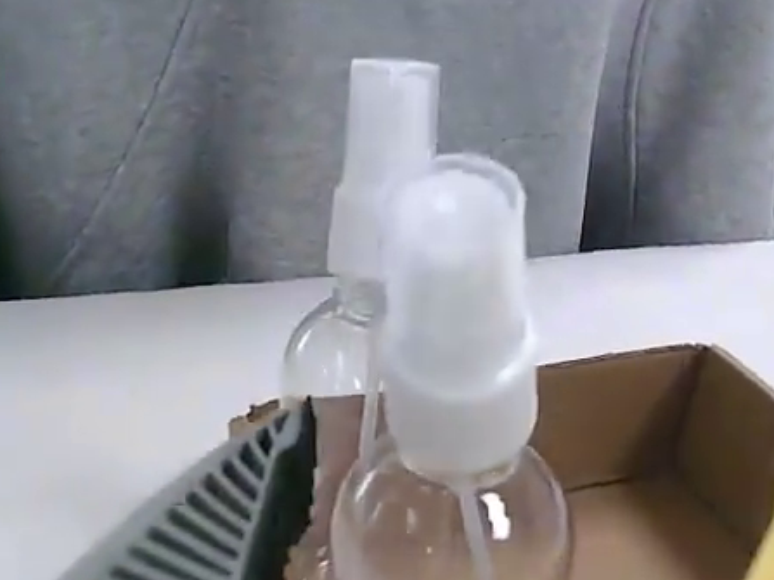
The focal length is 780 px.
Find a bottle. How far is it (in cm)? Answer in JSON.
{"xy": [451, 542], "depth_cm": 13.0}
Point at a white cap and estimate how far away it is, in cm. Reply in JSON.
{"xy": [392, 92], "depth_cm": 15.7}
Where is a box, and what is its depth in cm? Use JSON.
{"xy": [665, 442], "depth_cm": 27.4}
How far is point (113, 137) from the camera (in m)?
0.392
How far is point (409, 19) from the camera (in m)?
0.375
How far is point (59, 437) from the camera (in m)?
0.297
